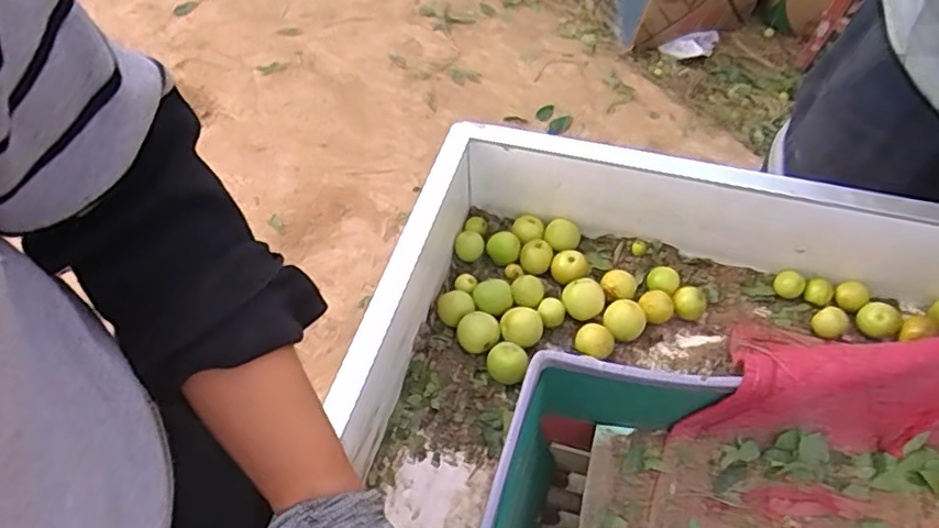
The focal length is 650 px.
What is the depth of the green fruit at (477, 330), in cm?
57.0
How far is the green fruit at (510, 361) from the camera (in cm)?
55.3
